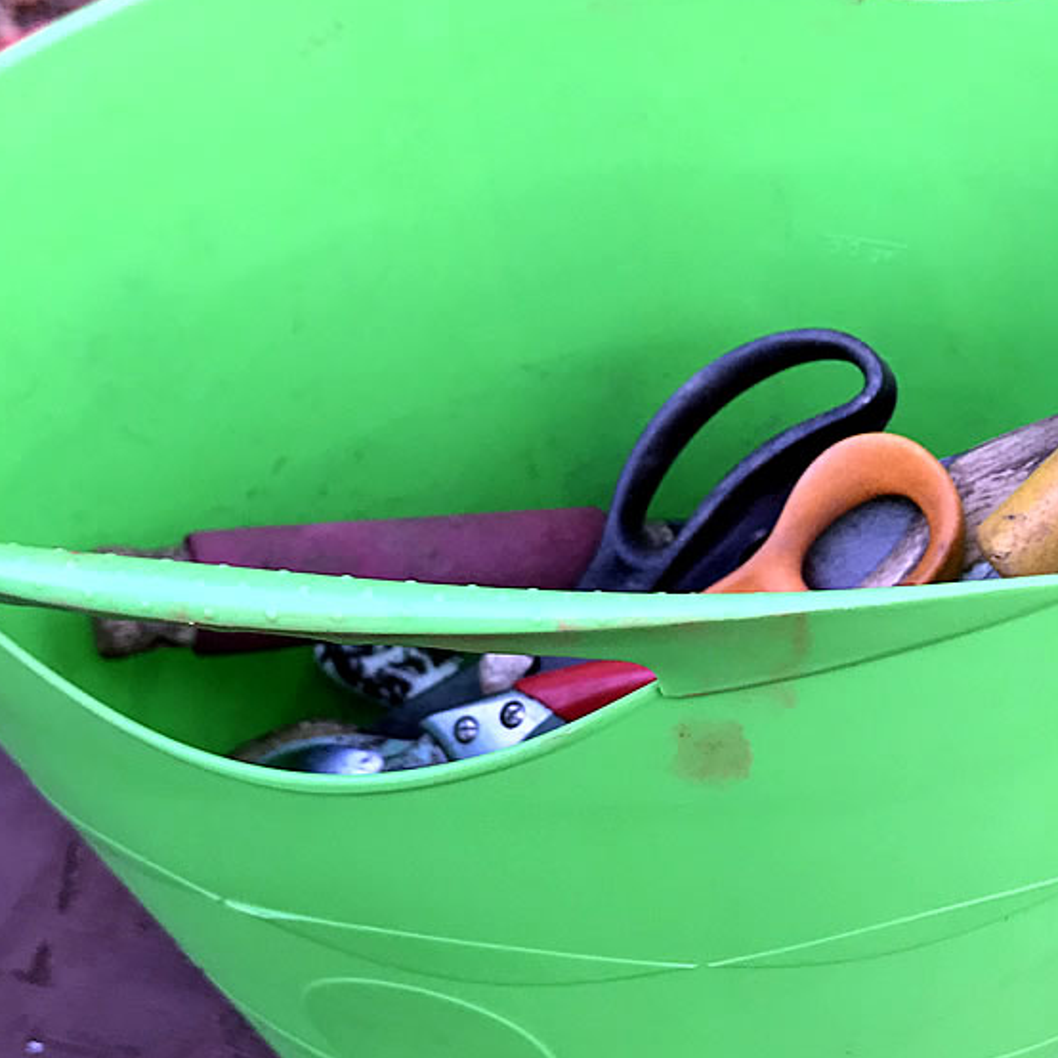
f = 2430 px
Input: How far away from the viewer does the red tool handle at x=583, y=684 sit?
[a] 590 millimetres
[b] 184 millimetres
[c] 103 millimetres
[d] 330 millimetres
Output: a
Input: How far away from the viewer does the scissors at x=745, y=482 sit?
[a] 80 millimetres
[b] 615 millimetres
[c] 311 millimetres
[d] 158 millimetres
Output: b
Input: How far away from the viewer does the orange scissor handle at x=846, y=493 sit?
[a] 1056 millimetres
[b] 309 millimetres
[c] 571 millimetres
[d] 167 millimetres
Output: c
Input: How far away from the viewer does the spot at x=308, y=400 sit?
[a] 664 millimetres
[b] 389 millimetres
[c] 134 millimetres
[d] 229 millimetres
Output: a
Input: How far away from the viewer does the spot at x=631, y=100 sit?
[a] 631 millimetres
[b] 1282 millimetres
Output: a
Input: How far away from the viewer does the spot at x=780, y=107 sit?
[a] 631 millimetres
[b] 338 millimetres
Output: a
